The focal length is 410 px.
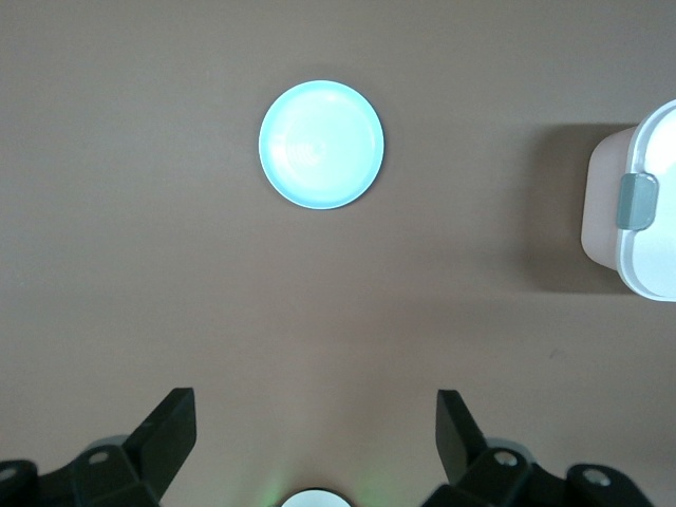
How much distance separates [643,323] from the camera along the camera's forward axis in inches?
25.62

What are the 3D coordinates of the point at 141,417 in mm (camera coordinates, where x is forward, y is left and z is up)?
(705, 348, -277)

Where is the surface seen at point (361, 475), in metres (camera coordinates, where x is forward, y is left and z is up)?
(0.710, -0.036, -0.380)

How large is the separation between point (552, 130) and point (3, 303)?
92.3cm

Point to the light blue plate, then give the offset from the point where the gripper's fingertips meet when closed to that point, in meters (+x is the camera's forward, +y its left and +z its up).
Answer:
(322, 145), offset (0.454, 0.018, 0.233)

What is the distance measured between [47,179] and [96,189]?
0.081 m

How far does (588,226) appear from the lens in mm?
595

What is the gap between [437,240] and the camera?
639mm

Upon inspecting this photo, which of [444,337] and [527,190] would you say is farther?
[444,337]

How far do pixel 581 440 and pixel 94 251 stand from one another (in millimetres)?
869

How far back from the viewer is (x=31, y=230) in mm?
657

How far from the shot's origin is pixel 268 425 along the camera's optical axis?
699 mm

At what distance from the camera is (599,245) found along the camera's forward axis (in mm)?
572

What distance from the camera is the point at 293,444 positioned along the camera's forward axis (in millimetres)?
704

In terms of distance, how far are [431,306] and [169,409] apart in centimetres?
56.3

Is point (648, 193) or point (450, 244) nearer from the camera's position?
point (648, 193)

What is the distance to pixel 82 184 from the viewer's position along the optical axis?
642 mm

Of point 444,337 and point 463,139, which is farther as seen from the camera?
point 444,337
